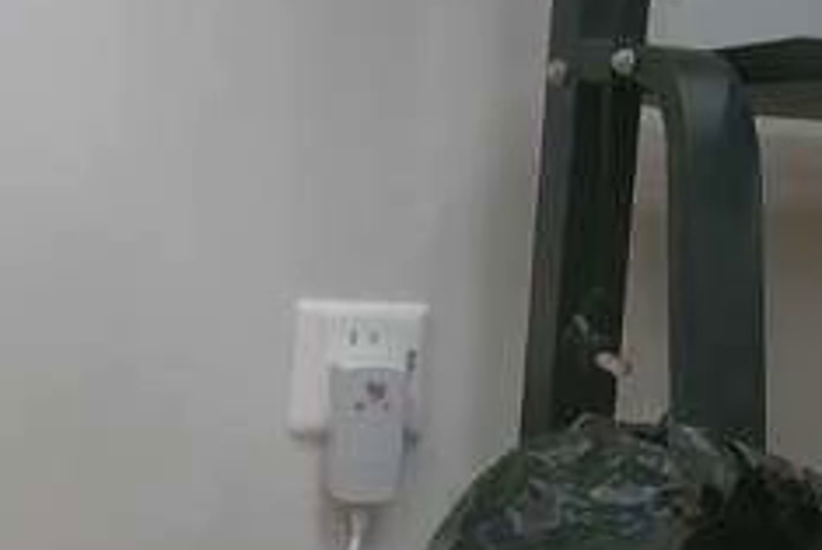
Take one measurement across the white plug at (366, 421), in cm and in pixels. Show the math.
Physical size ≈ 8.8 cm
Endpoints: (362, 506), (369, 363)
Size in pixels = √((369 − 362)² + (506 − 363)²) = 143 px
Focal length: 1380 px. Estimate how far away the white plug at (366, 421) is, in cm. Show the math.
Distance = focal length × physical size ÷ size in pixels = 1380 × 8.8 ÷ 143 = 84.9 cm
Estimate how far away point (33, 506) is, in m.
0.832
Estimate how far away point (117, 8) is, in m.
0.806
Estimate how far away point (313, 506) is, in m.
0.877
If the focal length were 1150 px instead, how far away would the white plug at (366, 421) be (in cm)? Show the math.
Distance = focal length × physical size ÷ size in pixels = 1150 × 8.8 ÷ 143 = 70.8 cm
